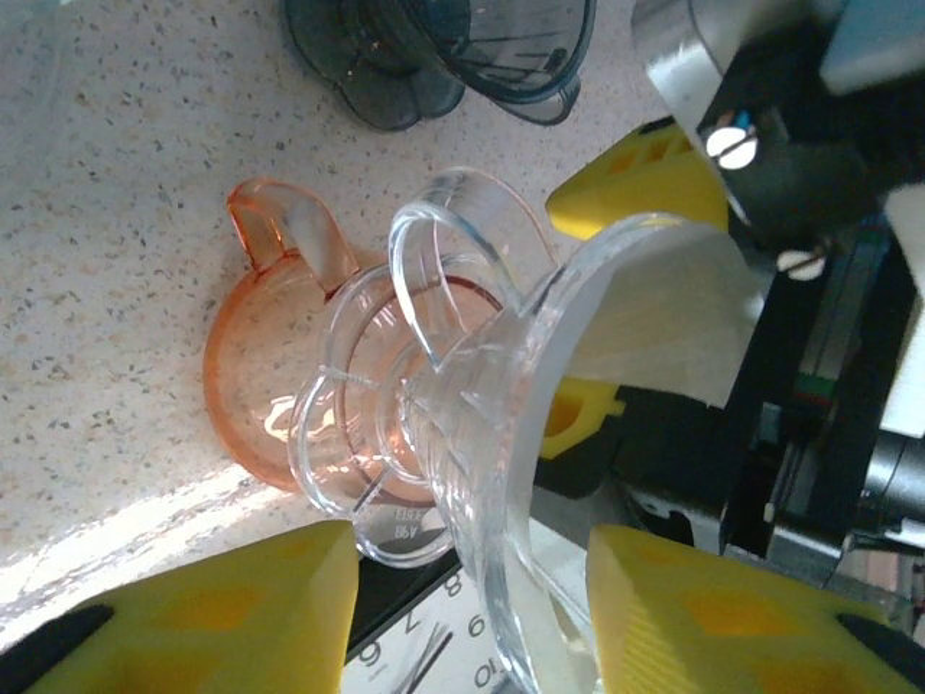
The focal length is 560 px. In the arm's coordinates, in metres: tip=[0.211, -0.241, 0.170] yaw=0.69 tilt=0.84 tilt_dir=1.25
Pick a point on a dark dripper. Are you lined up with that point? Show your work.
Dark dripper: at (434, 58)
Going straight down, the gripper lands at: (470, 552)
Gap right in the picture ≈ 0.056 m, after correcting for the viewing angle (in raw pixels, the point is left of the landing spot)
Gap up in the picture ≈ 0.121 m
Picture right, in the arm's axes = (cos(yaw), sin(yaw)) = (cos(0.69), sin(0.69)) = (0.771, 0.637)
Picture up, in the arm's axes = (-sin(yaw), cos(yaw)) = (-0.637, 0.771)
Move = gap right × picture right + gap up × picture up = 0.056 × (0.771, 0.637) + 0.121 × (-0.637, 0.771) = (-0.034, 0.129) m
Goal = tip + move = (0.211, -0.241) + (-0.034, 0.129) = (0.177, -0.112) m
Distance to move = √((-0.034)² + 0.129²) = 0.133 m
Lined up (within 0.02 m)? 0.133 ≥ 0.02, so no
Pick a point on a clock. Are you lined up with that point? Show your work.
Clock: at (421, 651)
Going straight down, the gripper lands at: (470, 552)
Gap right in the picture ≈ 0.089 m, after correcting for the viewing angle (in raw pixels, the point is left of the landing spot)
Gap up in the picture ≈ -0.116 m
Picture right, in the arm's axes = (cos(yaw), sin(yaw)) = (cos(0.69), sin(0.69)) = (0.771, 0.637)
Picture up, in the arm's axes = (-sin(yaw), cos(yaw)) = (-0.637, 0.771)
Move = gap right × picture right + gap up × picture up = 0.089 × (0.771, 0.637) + (-0.116) × (-0.637, 0.771) = (0.143, -0.033) m
Goal = tip + move = (0.211, -0.241) + (0.143, -0.033) = (0.354, -0.274) m
Distance to move = √(0.143² + (-0.033)²) = 0.147 m
Lined up (within 0.02 m)? 0.147 ≥ 0.02, so no
